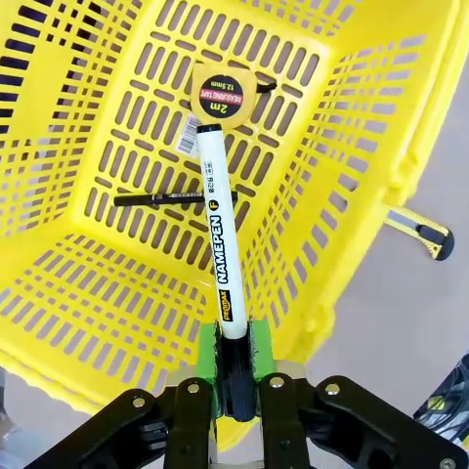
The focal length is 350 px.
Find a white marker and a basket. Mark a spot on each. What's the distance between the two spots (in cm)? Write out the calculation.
White marker: pixel (219, 207), depth ≈ 12.5 cm
Basket: pixel (85, 293), depth ≈ 29.7 cm
Offset across the image ≈ 12.7 cm
Depth offset = 29.7 − 12.5 = 17.2 cm
Straight-line distance = √(offset across the image² + depth offset²) = √(12.7² + 17.2²) = 21.4 cm
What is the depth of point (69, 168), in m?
0.327
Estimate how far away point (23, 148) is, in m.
0.247
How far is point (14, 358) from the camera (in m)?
0.221
